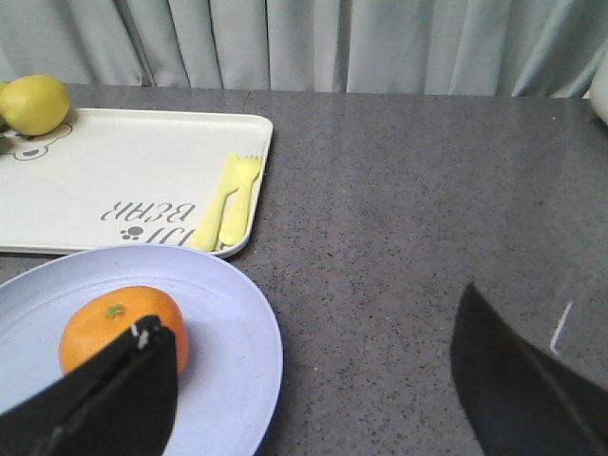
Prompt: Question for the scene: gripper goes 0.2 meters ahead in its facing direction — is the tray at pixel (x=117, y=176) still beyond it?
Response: Yes.

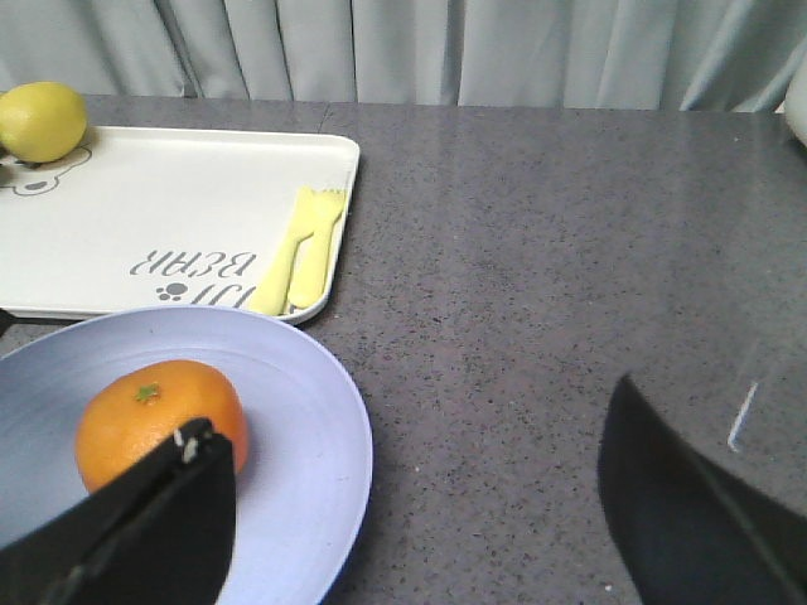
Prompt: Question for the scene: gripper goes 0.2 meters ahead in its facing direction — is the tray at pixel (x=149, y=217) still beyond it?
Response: Yes.

